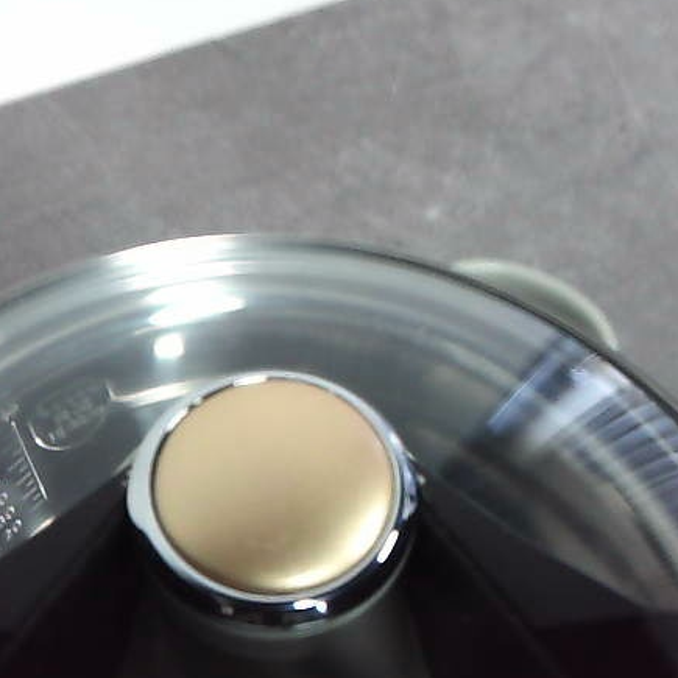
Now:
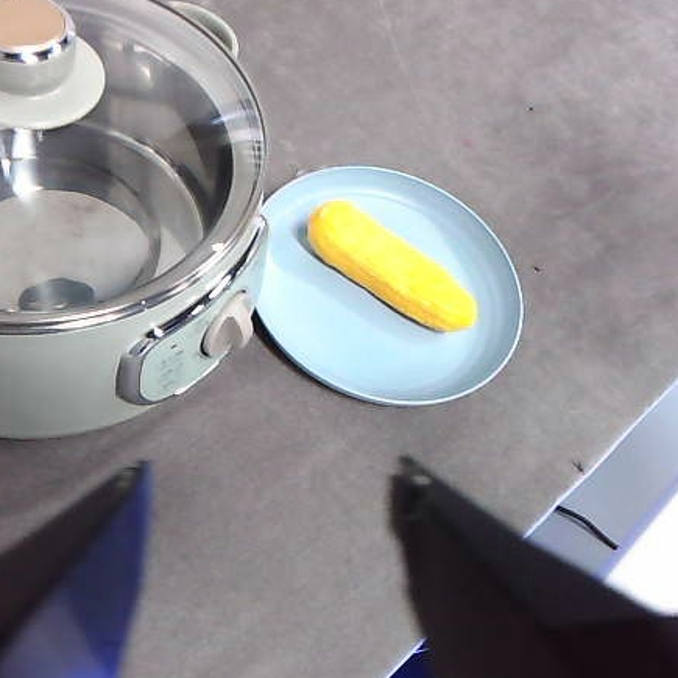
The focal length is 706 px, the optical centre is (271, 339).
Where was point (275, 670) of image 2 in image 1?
out of view
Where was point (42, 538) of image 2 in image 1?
on the gripper
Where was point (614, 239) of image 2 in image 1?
out of view
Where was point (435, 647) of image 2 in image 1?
on the gripper
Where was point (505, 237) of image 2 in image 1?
out of view
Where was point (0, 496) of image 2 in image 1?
out of view
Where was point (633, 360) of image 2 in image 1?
out of view
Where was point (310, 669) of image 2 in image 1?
out of view
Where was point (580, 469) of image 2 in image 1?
out of view
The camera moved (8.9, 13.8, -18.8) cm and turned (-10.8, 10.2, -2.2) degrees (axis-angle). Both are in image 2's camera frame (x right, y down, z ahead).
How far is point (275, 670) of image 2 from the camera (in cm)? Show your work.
Match in image 1: out of view, so can't triangulate
Depth by eye ≈ 37.6 cm
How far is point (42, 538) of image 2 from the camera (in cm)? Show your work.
Match in image 1: it moves with the camera, so can't triangulate
Depth by eye ≈ 9.8 cm
